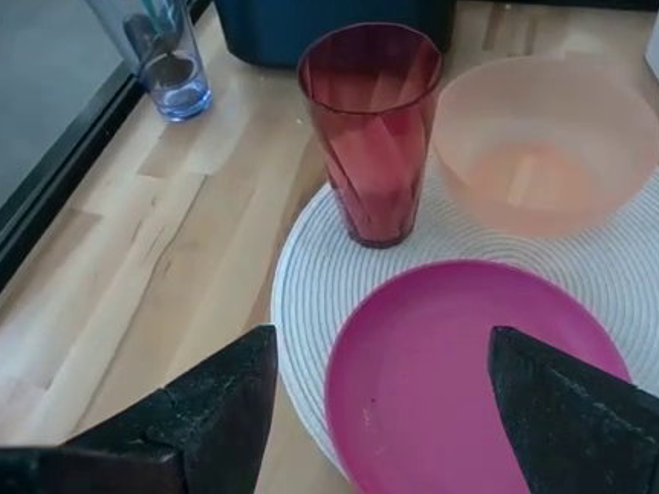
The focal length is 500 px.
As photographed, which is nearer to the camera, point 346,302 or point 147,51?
point 346,302

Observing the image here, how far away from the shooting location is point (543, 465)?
0.081 metres

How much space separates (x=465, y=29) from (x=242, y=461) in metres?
0.587

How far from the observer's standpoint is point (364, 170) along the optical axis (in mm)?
325

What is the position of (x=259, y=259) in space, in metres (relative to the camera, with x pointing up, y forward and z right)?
(-0.011, 0.425, -0.060)

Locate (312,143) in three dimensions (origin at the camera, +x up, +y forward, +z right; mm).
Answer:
(103, 495, -16)

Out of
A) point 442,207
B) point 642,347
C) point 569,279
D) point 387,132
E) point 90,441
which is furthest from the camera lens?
point 442,207

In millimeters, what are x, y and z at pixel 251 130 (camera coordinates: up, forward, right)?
(119, 515, -80)

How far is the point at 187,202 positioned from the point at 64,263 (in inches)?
4.75

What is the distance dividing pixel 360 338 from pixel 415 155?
0.434ft

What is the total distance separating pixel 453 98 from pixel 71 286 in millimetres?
369

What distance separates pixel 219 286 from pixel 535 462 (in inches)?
13.97

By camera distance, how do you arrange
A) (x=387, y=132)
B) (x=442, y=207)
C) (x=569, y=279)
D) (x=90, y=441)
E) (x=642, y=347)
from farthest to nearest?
(x=442, y=207)
(x=569, y=279)
(x=642, y=347)
(x=387, y=132)
(x=90, y=441)

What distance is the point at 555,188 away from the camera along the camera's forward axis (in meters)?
0.426

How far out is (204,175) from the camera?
0.488m

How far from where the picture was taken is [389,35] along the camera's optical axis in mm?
326

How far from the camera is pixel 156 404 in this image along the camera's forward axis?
6.9 cm

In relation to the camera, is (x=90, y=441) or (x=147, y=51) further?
(x=147, y=51)

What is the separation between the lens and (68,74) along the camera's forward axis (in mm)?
2053

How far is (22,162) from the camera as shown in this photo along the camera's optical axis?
1.789 meters

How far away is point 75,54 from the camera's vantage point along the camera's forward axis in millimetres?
2122

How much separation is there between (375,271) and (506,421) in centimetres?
30.7

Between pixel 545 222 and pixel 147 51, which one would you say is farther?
pixel 147 51
